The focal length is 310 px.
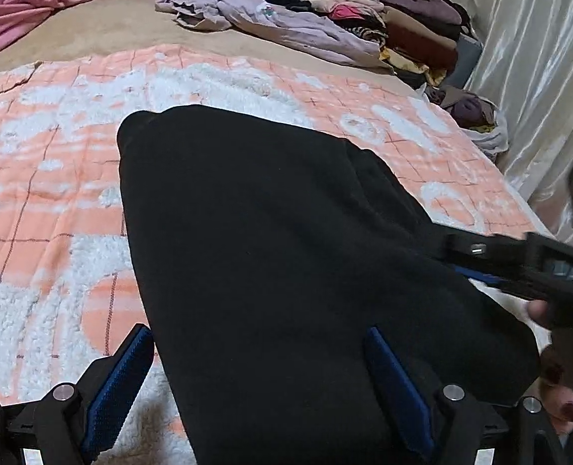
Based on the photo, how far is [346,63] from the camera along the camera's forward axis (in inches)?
26.40

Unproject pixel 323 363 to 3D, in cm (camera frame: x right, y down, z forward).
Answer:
(1.6, 5.2, 11.5)

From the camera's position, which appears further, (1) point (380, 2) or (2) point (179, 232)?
(1) point (380, 2)

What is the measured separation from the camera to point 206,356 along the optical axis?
0.110 metres

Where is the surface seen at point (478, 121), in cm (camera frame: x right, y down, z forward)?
(96.2, -55.5, 124.8)

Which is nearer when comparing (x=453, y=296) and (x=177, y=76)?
(x=453, y=296)

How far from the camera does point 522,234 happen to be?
36.9cm

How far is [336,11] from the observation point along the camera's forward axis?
4.063 feet

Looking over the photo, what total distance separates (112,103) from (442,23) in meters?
1.873

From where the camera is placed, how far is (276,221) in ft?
0.516

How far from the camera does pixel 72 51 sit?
382 mm

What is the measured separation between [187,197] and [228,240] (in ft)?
0.111

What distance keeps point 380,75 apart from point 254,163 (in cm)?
71.1

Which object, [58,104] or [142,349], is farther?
[58,104]

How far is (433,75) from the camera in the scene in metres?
1.504

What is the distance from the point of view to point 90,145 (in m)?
0.218
